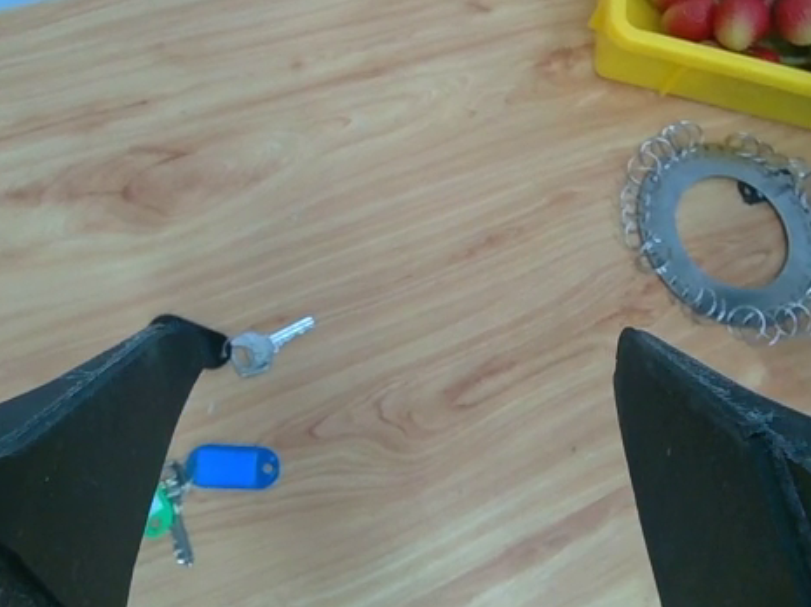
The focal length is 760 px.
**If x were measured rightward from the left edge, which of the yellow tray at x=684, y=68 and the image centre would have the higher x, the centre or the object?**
the object

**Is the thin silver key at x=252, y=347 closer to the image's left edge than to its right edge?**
yes

